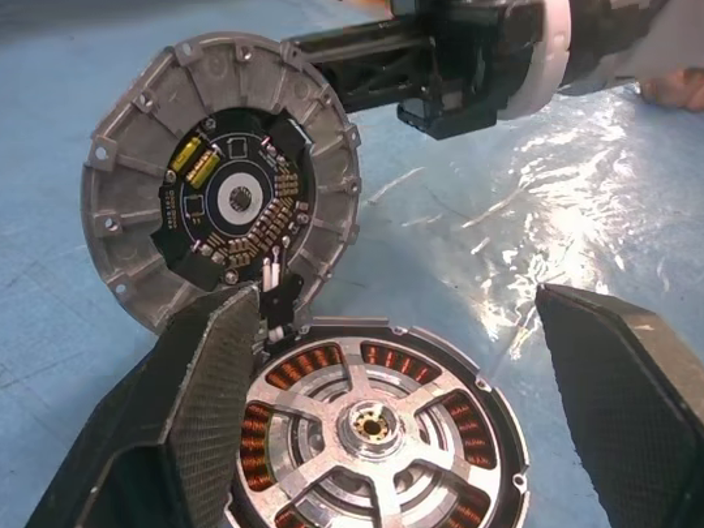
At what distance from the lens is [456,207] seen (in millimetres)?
315

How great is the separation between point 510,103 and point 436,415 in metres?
0.116

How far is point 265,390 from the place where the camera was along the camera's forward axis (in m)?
0.158

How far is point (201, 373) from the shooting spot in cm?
7.4

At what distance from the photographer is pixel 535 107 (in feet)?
0.627

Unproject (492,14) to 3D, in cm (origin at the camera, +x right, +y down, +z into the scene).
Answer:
(4.3, -7.6, 15.7)

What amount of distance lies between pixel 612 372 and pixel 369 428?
0.090 m

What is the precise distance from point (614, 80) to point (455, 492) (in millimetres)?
185

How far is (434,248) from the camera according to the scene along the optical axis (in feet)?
0.918

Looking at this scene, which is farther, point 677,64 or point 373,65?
point 677,64

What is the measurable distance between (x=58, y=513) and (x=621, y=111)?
0.542 meters

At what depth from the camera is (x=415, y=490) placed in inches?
5.51

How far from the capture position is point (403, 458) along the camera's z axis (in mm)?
144

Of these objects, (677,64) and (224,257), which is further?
(677,64)

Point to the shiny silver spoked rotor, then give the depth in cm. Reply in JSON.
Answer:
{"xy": [369, 425], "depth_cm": 15.3}

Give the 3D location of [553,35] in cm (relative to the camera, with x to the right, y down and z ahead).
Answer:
(6.7, -7.6, 17.2)

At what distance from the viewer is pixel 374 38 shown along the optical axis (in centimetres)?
17.2

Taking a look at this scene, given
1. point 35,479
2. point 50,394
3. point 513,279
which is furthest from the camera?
point 513,279
